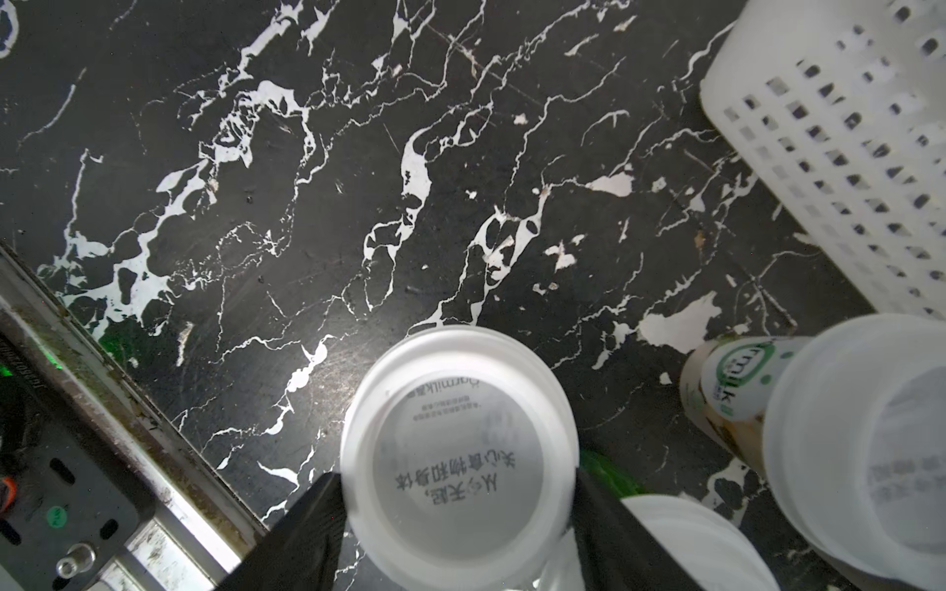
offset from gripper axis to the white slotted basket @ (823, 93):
right by 12.0 cm; up by 9.6 cm
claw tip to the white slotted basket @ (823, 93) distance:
16.7 cm
